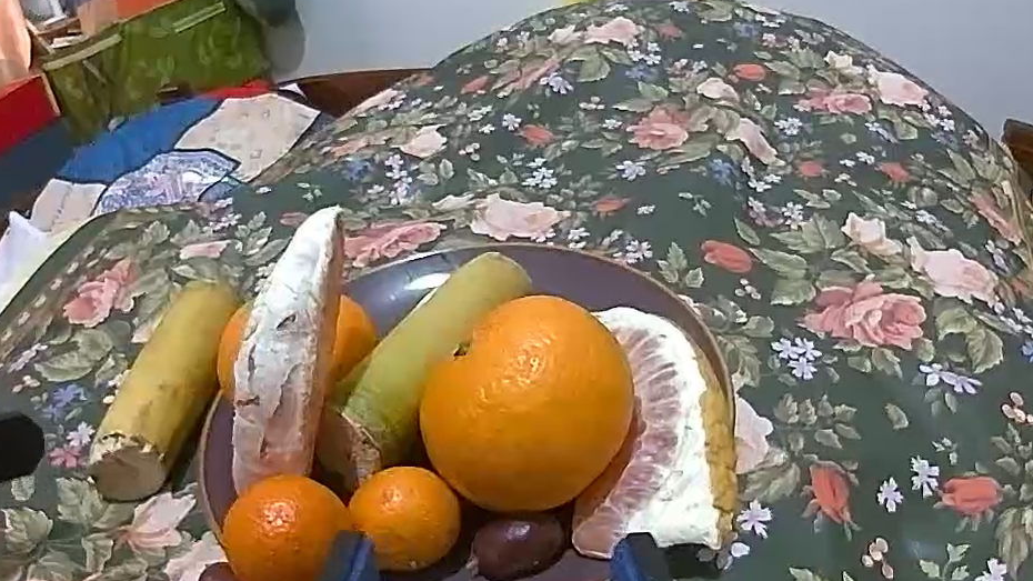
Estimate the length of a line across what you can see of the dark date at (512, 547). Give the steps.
Real size ≈ 2.8 cm
Edge pixels: (473, 553), (567, 539)
Apparent size = √((567 − 473)² + (553 − 539)²) = 95 px
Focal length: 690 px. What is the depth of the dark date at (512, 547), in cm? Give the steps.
Distance = focal length × real size ÷ apparent size = 690 × 2.8 ÷ 95 = 20.3 cm
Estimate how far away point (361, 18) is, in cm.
152.5
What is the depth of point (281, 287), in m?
0.187
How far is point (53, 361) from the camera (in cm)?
30.7
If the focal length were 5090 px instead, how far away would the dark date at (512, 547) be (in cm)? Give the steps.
Distance = focal length × real size ÷ apparent size = 5090 × 2.8 ÷ 95 = 150.0 cm
